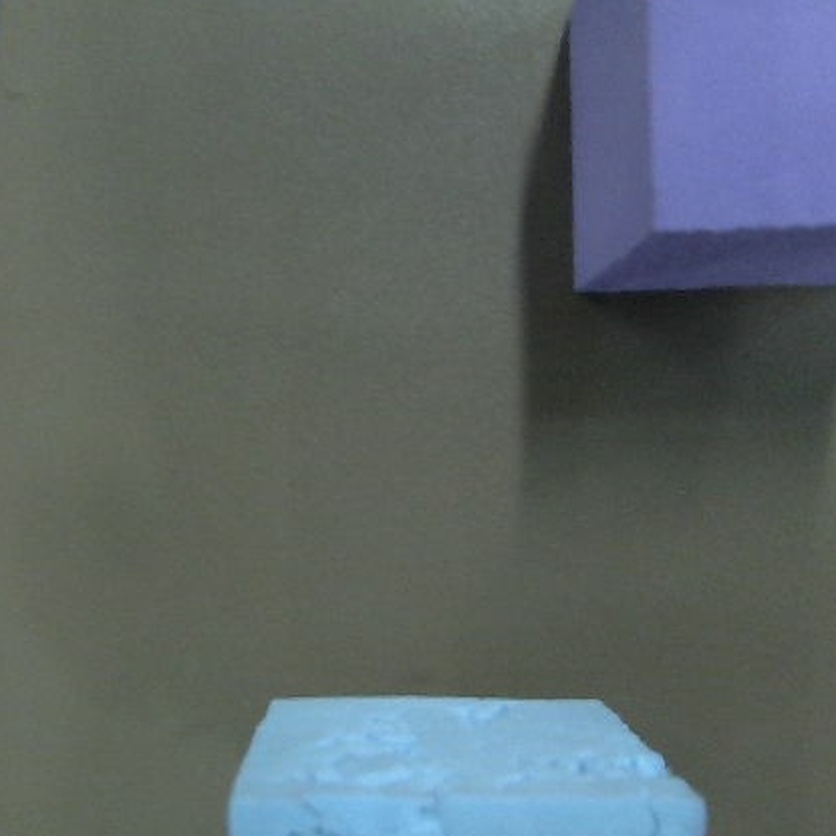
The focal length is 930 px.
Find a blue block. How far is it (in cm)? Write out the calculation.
Pixel: (468, 818)
Opposite edges: (228, 813), (706, 813)
Apparent size = 706 - 228 = 478 px
Physical size: about 5.7 cm
Depth = focal length * physical size / apparent size = 930 * 5.7 / 478 = 11.1 cm
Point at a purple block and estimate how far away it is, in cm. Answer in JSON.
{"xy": [790, 115], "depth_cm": 13.9}
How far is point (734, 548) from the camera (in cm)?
19.9
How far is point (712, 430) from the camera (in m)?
0.20
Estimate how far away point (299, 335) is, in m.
0.20
